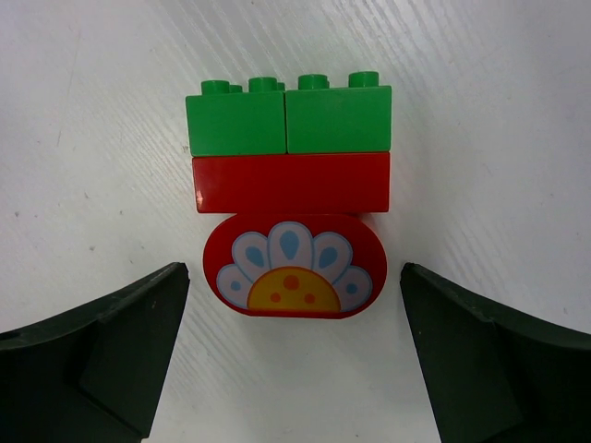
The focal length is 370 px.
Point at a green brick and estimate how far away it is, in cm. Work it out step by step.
Position in the image: (335, 119)
Edge pixels: (286, 113), (391, 111)
Apparent size = sqrt((391 - 286)^2 + (113 - 111)^2) = 105 px
Real size ≈ 3.1 cm
Depth = focal length * real size / apparent size = 370 * 3.1 / 105 = 10.9 cm
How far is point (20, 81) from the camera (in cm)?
15.1
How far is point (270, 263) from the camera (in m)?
0.123
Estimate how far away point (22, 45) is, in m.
0.147
